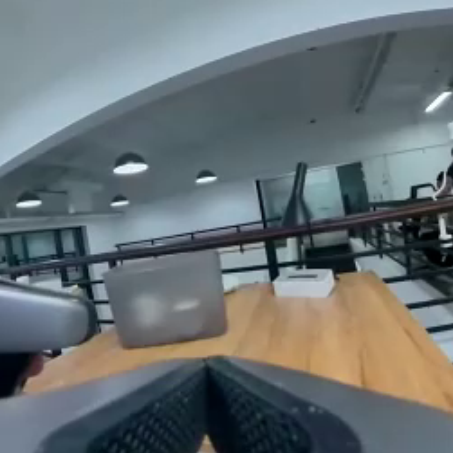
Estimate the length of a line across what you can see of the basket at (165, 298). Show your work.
Physical size ≈ 32.6 cm
Edge pixels: (111, 307), (222, 292)
Size in the image = √((222 - 111)² + (307 - 292)²) = 112 px
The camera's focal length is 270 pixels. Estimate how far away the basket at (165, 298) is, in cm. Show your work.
Depth = focal length × physical size / size in the image = 270 × 32.6 / 112 = 78.6 cm
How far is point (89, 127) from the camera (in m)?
2.307
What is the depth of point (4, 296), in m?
0.096
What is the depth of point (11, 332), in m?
0.095
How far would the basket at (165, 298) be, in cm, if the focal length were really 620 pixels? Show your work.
Depth = focal length × physical size / size in the image = 620 × 32.6 / 112 = 180.5 cm
